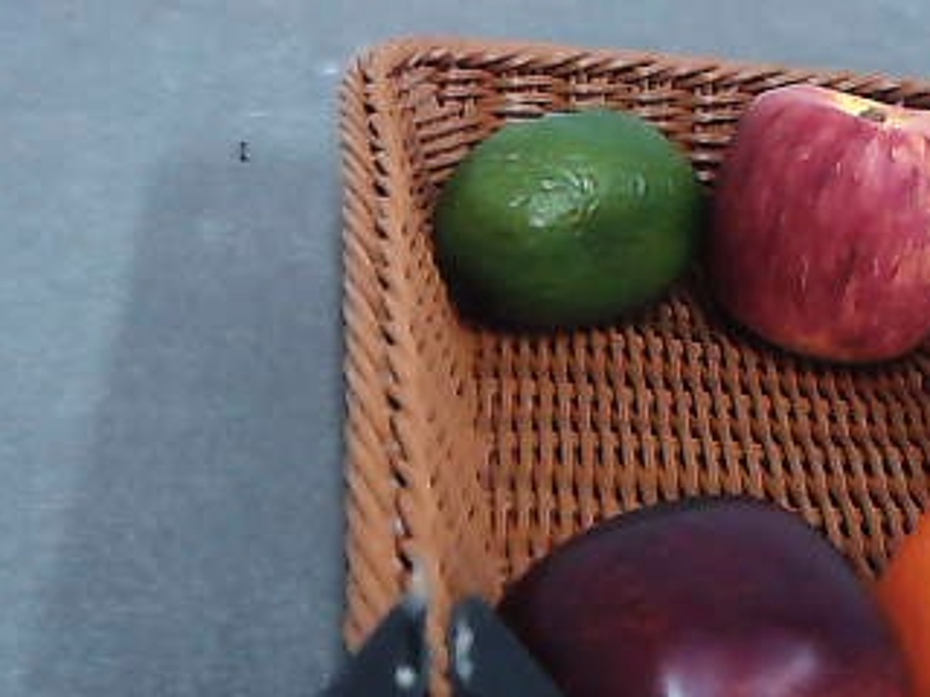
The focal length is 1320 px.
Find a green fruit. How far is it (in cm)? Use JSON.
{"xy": [568, 219], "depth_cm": 33.4}
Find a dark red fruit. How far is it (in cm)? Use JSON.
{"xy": [733, 672], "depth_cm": 19.2}
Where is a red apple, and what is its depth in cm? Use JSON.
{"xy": [850, 219], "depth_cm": 33.0}
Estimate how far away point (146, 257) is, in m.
0.399
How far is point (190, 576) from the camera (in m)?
0.289
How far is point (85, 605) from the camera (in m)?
0.279
